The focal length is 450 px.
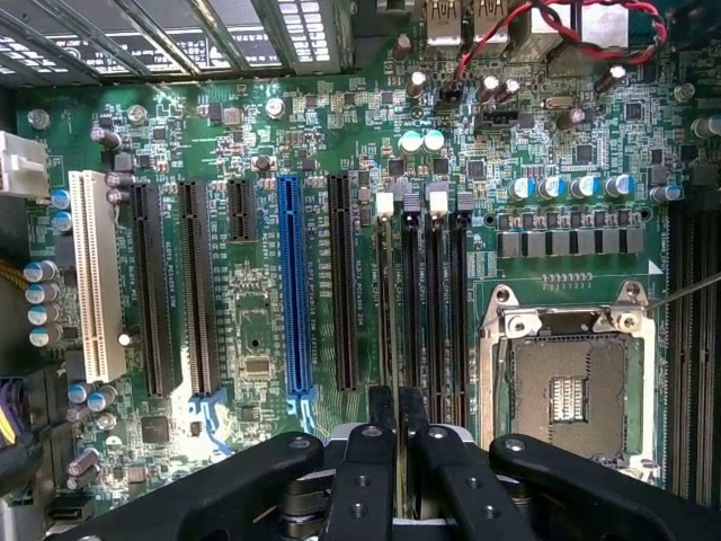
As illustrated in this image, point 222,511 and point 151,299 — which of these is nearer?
point 222,511

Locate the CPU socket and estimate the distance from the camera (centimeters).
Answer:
(568, 395), 19.4 centimeters

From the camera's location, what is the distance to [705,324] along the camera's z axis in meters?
0.189

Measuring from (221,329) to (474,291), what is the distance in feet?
0.368

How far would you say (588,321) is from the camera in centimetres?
19.1

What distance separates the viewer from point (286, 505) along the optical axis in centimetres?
9.5

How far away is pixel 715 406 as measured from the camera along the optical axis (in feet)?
0.640

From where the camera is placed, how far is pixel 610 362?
192 millimetres

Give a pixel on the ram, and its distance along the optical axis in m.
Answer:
(390,316), 0.182 m

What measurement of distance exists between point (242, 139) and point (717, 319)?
221 mm

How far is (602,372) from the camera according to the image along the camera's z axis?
19.3 cm

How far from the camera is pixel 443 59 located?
183 millimetres

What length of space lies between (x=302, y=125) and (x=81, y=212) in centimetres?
9.6

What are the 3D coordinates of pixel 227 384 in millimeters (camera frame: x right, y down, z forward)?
(-59, 49, 197)

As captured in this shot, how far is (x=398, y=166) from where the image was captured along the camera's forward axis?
0.617 ft

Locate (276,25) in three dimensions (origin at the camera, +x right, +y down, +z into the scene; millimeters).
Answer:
(-27, -81, 143)

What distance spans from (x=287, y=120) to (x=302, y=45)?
3.5cm

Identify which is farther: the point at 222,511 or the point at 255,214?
the point at 255,214

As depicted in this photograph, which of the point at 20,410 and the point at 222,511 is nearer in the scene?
the point at 222,511
